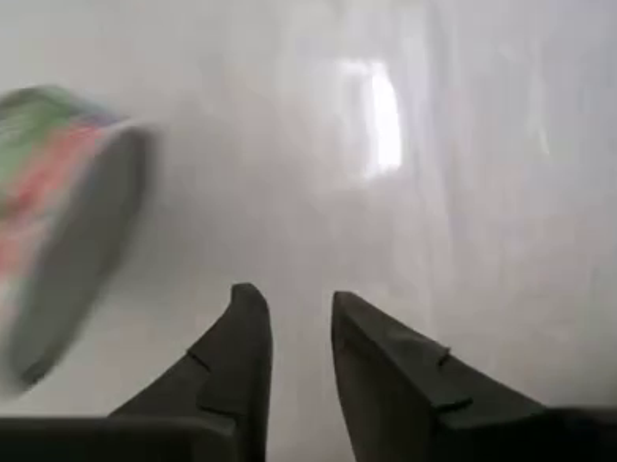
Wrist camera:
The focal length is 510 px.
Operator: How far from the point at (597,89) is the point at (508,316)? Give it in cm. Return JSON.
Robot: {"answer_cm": 9.0}
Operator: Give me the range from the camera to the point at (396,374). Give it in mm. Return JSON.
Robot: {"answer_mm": 71}
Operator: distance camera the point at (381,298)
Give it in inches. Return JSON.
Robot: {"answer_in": 7.9}
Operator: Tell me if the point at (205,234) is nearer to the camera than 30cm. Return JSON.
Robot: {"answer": true}
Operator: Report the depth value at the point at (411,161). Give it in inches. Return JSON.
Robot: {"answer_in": 7.7}
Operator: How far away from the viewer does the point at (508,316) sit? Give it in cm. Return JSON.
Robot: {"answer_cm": 20.6}
